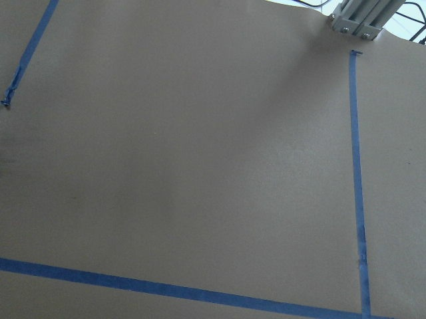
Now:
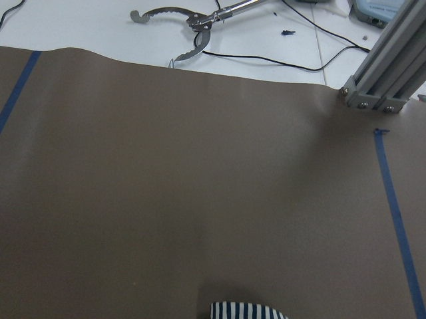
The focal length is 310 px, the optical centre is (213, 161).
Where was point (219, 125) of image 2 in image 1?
[227, 31]
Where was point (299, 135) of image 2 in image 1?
[290, 47]
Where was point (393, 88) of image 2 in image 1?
[370, 16]
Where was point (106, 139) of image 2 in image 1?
[137, 29]
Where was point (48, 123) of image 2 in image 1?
[91, 11]
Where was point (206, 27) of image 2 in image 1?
out of view
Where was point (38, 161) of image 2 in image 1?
[85, 39]
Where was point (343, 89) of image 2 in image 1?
[331, 15]
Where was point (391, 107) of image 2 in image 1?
[367, 35]
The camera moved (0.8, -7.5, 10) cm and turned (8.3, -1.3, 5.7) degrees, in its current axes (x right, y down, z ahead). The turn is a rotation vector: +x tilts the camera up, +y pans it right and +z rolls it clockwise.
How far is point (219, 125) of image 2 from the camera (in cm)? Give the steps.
In image 1: (227, 31)
Lens distortion: small
Corrected for the turn = (227, 31) rotated by (-8.3, 1.3, -5.7) degrees = (223, 80)
Parallax in y = 80 - 125 = -45 px
Pixels from centre = 80 - 161 = -81 px
Depth = (focal length * move down - pixels from centre * move ahead) / parallax = (310 * (-7.5) - (-81) * 10) / (-45) = (-2325 - (-810)) / (-45) = -1515 / (-45) = 33.7 cm
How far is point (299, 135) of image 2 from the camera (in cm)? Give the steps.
In image 1: (290, 47)
Lens distortion: small
Corrected for the turn = (290, 47) rotated by (-8.3, 1.3, -5.7) degrees = (285, 88)
Parallax in y = 88 - 135 = -47 px
Pixels from centre = 88 - 161 = -73 px
Depth = (focal length * move down - pixels from centre * move ahead) / parallax = (310 * (-7.5) - (-73) * 10) / (-47) = (-2325 - (-730)) / (-47) = -1595 / (-47) = 33.9 cm
